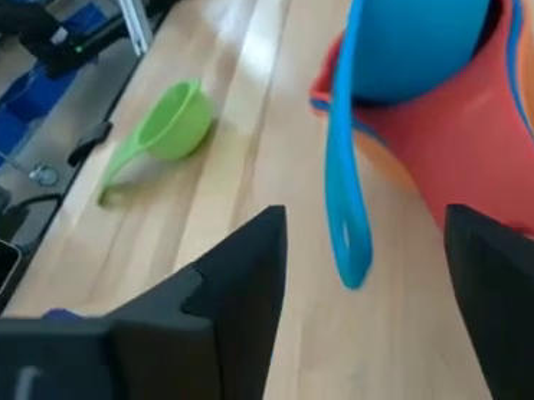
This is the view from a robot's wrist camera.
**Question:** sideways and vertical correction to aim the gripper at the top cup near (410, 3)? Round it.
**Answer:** right by 1 in and up by 2 in

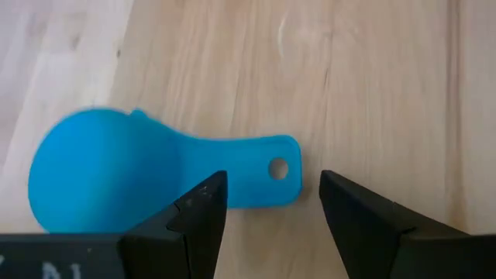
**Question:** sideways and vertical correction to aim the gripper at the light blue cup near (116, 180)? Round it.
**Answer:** left by 3 in and up by 0 in

